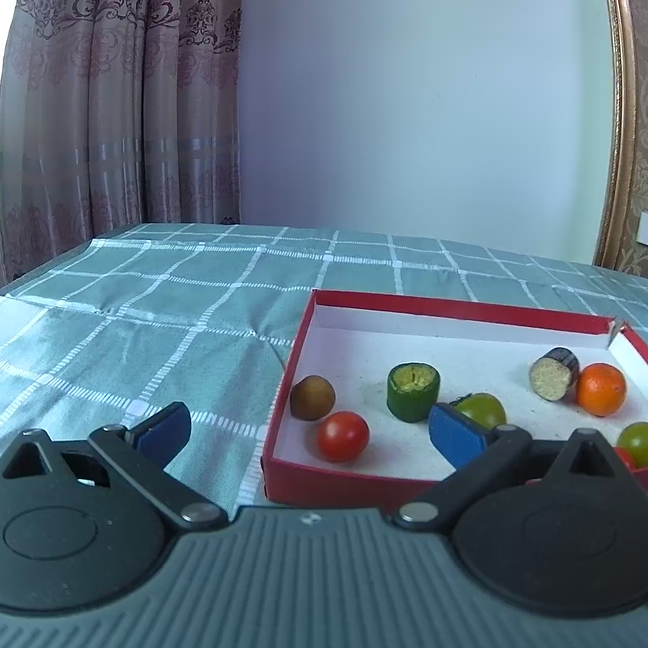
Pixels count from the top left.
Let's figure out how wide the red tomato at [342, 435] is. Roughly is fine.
I'd put it at 3 centimetres.

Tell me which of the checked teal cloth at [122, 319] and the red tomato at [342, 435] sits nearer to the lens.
The red tomato is nearer.

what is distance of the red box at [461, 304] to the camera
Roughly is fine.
Close to 31 centimetres.

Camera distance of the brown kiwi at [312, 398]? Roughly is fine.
Around 21 centimetres.

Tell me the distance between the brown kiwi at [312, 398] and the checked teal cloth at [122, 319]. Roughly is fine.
They're about 22 centimetres apart.

